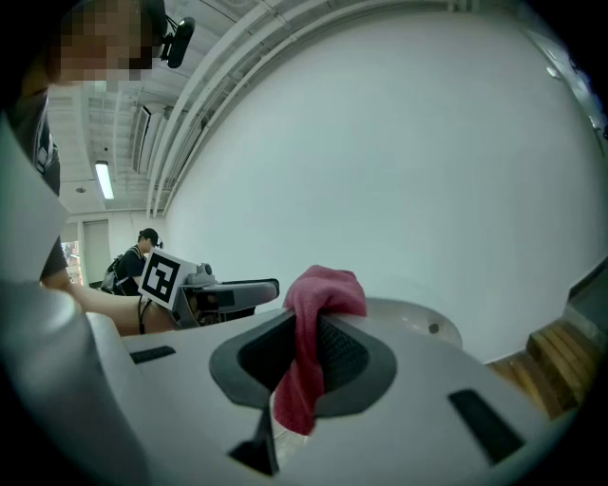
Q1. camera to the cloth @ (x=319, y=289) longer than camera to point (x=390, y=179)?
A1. No.

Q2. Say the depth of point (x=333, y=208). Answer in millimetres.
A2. 618 mm.

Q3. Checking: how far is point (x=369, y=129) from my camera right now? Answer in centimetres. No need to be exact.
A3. 53 cm.

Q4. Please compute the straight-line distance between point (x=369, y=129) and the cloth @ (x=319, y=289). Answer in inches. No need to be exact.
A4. 30 in.

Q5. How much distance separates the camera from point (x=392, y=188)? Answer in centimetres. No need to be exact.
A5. 50 cm.

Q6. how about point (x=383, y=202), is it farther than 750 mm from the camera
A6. No.

